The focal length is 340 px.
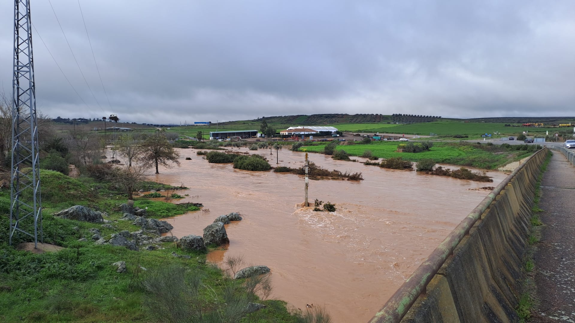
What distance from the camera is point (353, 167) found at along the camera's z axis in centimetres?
4631

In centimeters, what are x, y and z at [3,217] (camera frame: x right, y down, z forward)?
(-791, 156, 954)

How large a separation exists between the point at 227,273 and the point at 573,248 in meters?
7.44

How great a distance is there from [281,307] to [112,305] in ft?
11.1

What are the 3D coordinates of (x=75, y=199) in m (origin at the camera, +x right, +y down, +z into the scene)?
(-9.90, 1.78, 15.93)

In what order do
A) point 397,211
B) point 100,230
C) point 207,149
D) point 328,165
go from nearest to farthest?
point 100,230 → point 397,211 → point 328,165 → point 207,149

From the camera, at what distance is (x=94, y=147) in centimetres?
4025

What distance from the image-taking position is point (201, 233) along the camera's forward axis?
1398 cm

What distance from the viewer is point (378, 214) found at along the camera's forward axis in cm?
1894

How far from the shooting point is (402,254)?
12.5 metres

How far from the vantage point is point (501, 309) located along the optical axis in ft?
12.9

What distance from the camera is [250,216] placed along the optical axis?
17578mm

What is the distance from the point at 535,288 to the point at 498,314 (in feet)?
4.92

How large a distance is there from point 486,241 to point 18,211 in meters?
10.2

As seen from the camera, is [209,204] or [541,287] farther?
[209,204]

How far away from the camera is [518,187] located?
966 cm

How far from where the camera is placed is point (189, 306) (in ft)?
17.3

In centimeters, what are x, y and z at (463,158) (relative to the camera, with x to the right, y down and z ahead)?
(2531, -37, 4912)

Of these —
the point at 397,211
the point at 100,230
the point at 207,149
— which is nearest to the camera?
the point at 100,230

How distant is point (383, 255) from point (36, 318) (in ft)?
33.5

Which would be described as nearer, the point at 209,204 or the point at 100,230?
the point at 100,230

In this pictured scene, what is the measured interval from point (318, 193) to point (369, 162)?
2528cm

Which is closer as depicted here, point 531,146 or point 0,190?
point 0,190
